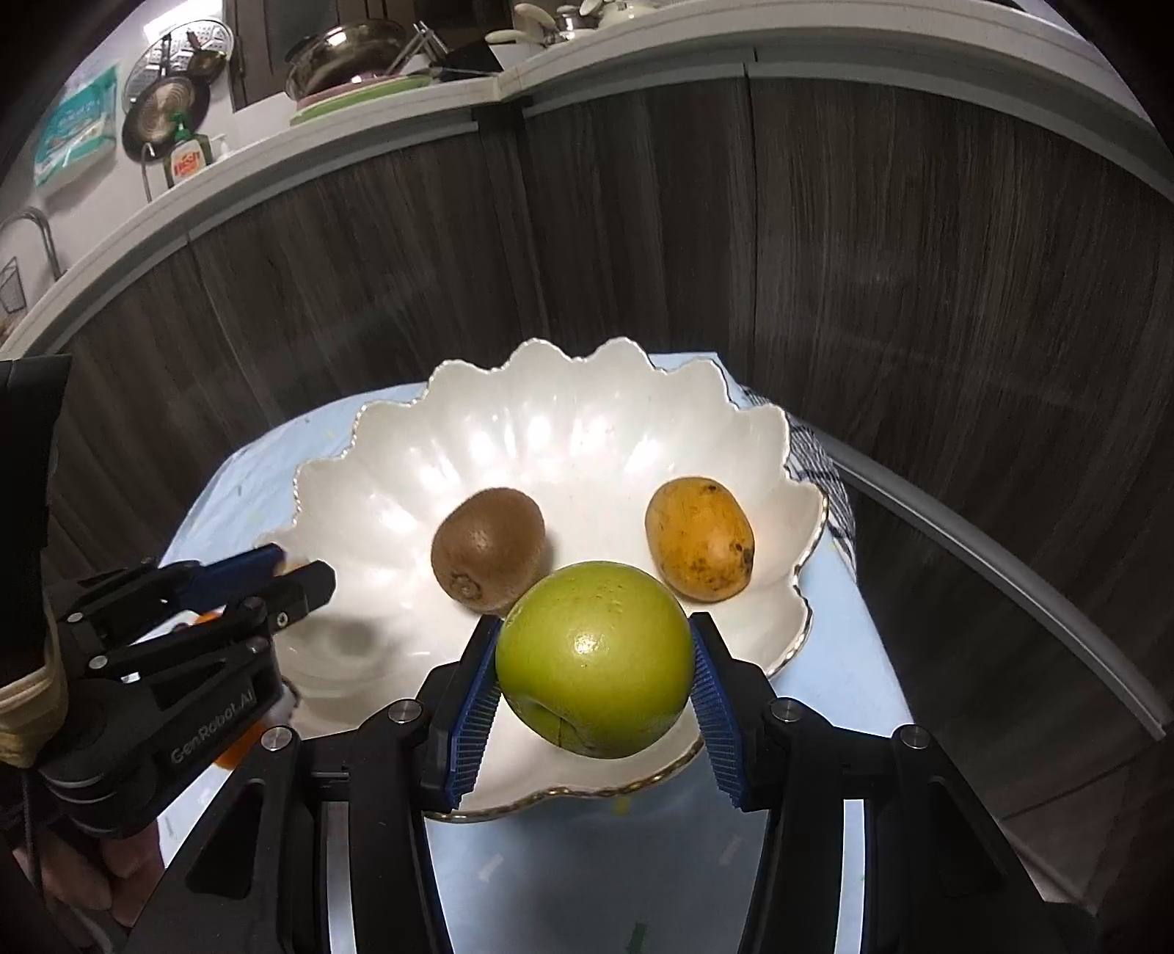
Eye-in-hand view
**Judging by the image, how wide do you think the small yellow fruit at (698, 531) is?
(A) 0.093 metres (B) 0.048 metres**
(B)

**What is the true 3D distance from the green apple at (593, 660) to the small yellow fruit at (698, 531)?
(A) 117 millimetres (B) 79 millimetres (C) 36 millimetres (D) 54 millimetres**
(A)

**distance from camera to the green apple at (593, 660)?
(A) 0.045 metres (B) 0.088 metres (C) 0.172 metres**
(B)

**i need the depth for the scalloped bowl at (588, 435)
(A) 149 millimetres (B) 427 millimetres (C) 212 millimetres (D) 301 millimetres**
(D)

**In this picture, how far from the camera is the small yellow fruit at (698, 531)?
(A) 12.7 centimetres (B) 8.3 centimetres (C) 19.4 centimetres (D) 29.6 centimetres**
(C)

